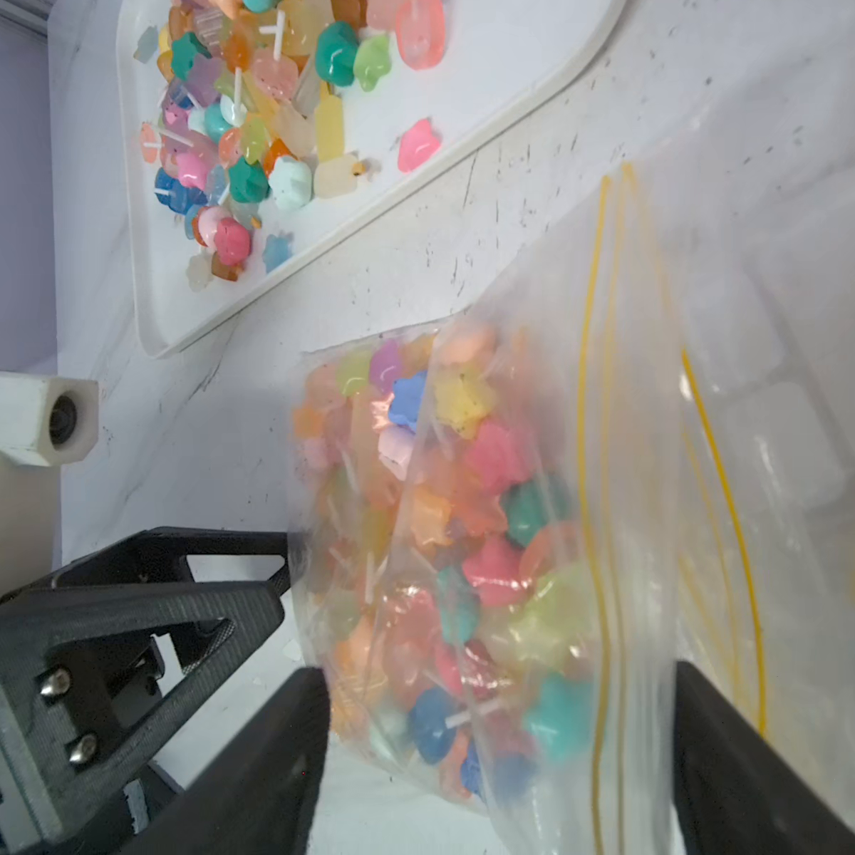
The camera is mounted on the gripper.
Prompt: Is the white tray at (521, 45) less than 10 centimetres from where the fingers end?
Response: No.

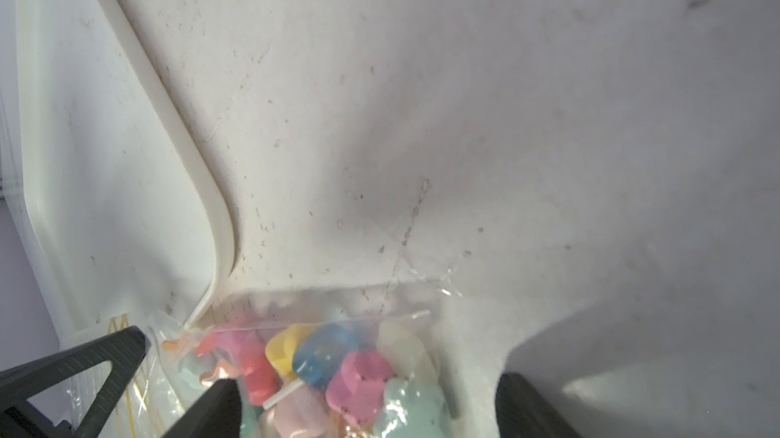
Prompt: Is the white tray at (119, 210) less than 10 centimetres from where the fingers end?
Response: No.

